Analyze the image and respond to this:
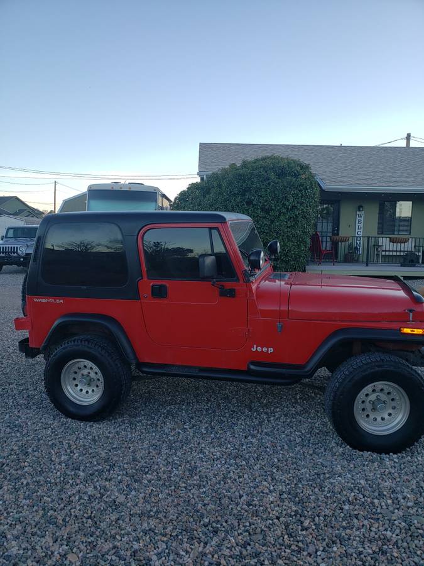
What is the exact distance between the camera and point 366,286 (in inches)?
149

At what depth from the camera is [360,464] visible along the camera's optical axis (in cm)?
328

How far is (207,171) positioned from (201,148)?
340 cm

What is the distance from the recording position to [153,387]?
4.84 meters

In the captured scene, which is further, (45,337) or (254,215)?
(254,215)

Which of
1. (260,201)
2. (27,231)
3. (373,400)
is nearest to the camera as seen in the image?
(373,400)

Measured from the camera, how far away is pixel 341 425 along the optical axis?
3406mm

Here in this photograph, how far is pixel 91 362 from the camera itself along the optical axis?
12.8 ft

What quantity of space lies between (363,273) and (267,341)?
10087mm

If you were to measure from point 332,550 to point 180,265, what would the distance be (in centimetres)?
237

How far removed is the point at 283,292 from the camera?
3.67 meters

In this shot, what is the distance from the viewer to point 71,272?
13.0 ft

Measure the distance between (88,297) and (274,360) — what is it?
1784mm

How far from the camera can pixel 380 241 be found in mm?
15375

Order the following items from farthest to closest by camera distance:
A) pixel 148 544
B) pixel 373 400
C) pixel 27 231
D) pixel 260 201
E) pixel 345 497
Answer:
pixel 27 231, pixel 260 201, pixel 373 400, pixel 345 497, pixel 148 544

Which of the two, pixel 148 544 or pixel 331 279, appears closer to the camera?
pixel 148 544

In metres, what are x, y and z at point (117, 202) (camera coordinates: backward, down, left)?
(-10.80, -2.06, 2.42)

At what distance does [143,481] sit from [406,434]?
2087 mm

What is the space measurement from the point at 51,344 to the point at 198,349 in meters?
1.48

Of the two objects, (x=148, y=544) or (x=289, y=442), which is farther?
(x=289, y=442)

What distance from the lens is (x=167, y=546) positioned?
7.96ft

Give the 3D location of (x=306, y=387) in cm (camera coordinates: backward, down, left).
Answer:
(-458, 113, -102)

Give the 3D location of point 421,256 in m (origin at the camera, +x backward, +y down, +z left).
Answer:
(-15.01, -0.92, -7.41)
